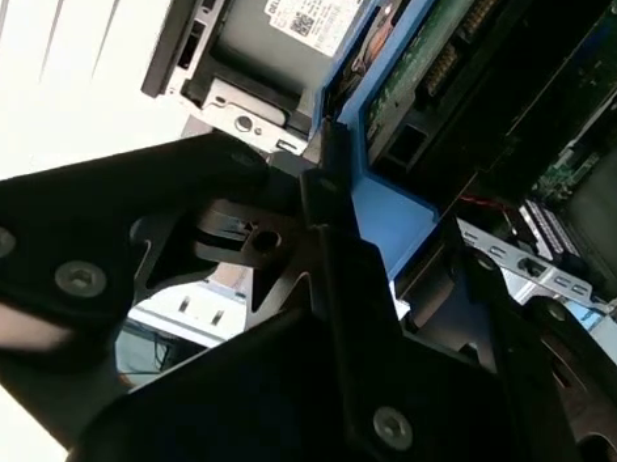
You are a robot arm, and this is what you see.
**between point <88, 435> and point <197, 190> which is further from camera**
Point <197, 190>

**Check which of point <315, 9> and point <227, 444> is farther from the camera.**
Point <315, 9>

**What's the depth of point <417, 94> in this frame? Measure in mm. A rough figure will do.**
125 mm

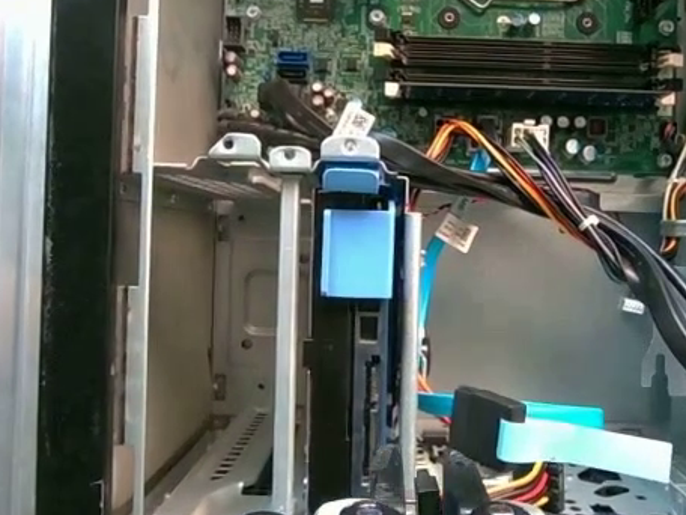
**between point <288, 487> and point <229, 205> which is further from camera**
Point <229, 205>

**Check which of point <402, 130> and point <45, 332> is farther from the camera.**
Point <402, 130>

**What's the depth of point <208, 164> in this frame? Measure in mm. A rough figure will do.**
187 mm

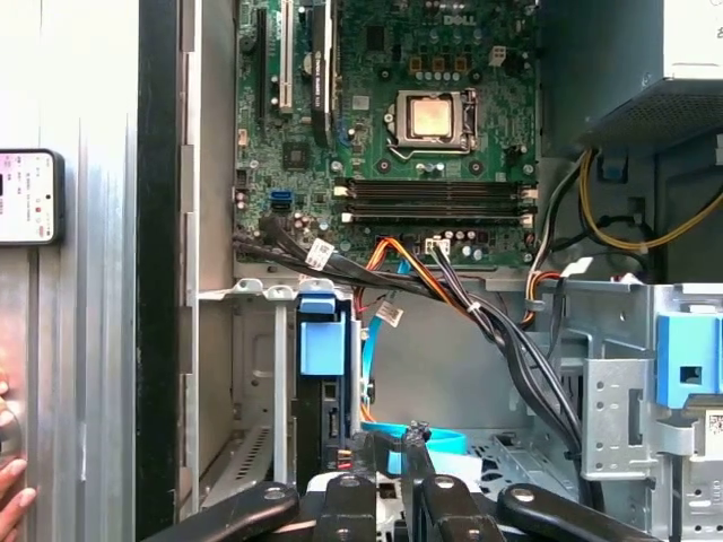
**between point <384, 255> and point <196, 169> which is further from camera**
Point <384, 255>

**Check which of point <315, 27> and point <295, 212> is farther from the camera.**
Point <295, 212>

**What's the depth of point <620, 483> in this frame? Measure in mm. A rough figure will do.**
241 mm

